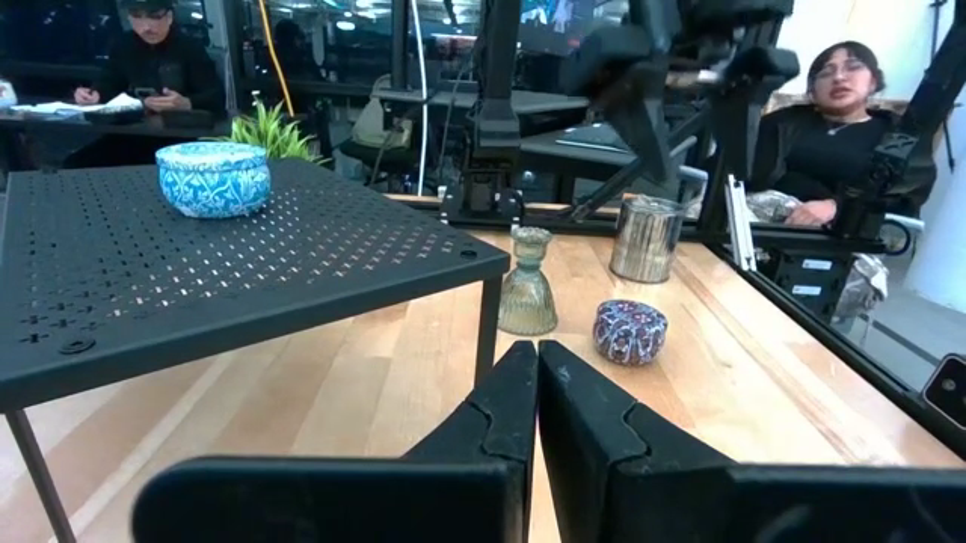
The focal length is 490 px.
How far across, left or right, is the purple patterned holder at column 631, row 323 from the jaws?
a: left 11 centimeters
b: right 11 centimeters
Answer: b: right 11 centimeters
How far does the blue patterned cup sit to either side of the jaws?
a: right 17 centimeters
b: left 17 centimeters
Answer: b: left 17 centimeters
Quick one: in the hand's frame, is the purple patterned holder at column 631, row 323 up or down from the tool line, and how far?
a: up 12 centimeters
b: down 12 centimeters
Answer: b: down 12 centimeters
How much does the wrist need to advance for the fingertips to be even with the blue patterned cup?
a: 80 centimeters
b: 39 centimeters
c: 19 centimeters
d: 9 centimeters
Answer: c: 19 centimeters
